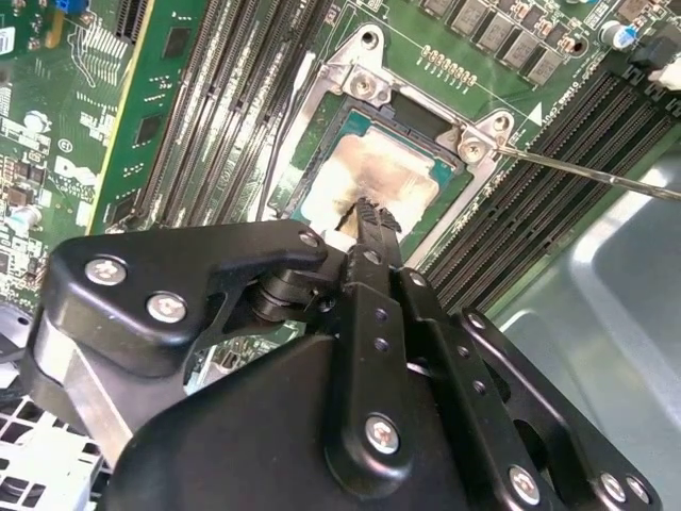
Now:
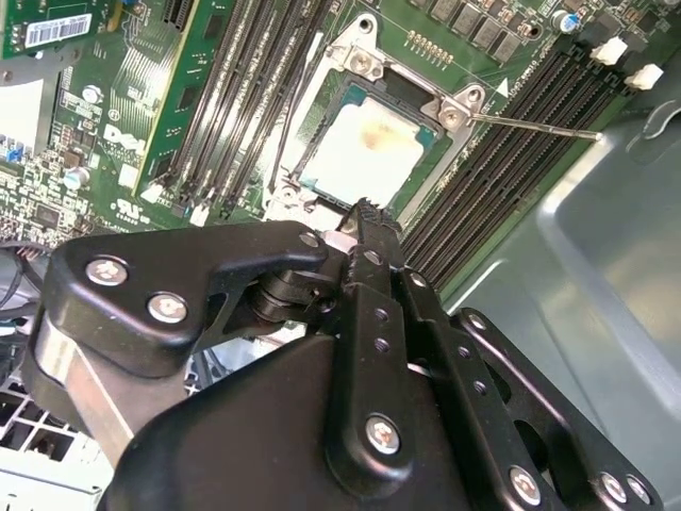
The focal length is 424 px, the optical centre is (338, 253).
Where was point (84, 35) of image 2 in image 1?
[9, 54]
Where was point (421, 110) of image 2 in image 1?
[437, 140]
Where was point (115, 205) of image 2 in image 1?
hidden
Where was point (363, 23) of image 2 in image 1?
[366, 37]
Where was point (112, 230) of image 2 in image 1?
hidden
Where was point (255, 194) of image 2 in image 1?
hidden
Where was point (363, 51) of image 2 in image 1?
[366, 71]
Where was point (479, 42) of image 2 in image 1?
[510, 59]
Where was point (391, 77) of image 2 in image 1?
[400, 102]
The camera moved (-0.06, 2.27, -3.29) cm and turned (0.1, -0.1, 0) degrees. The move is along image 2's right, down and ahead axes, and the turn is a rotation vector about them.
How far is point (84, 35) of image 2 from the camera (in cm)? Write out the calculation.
Same point in image 1: (9, 54)
Lens distortion: small
Corrected for the turn = (9, 54) rotated by (-0.1, 0.1, 0) degrees = (10, 55)
Parallax in x = 10 - 84 = -74 px
Pixels from centre = 10 - 338 = -328 px
Depth = (focal length × move right - pixels from centre × move ahead) / parallax = (424 × (-0.06) - (-328) × (-3.29)) / (-74) = (-25.44 - 1079.12) / (-74) = -1104.56 / (-74) = 14.9 cm
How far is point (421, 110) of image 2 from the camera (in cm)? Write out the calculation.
Same point in image 1: (437, 140)
Lens distortion: small
Corrected for the turn = (437, 140) rotated by (-0.1, 0.1, 0) degrees = (438, 141)
Parallax in y = 141 - 110 = 31 px
Pixels from centre = 141 - 253 = -112 px
Depth = (focal length × move down - pixels from centre × move ahead) / parallax = (424 × 2.27 - (-112) × (-3.29)) / 31 = (962.48 - 368.48) / 31 = 594 / 31 = 19.2 cm
